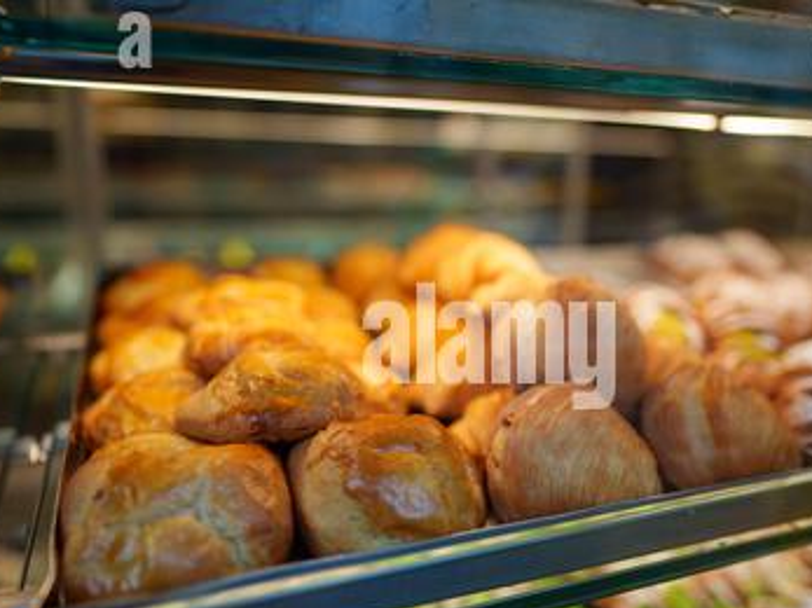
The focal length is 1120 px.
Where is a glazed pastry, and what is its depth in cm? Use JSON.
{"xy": [169, 515], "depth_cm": 48.5}
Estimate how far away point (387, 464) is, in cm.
51.5
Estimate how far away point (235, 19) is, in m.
0.464
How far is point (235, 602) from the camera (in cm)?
45.4
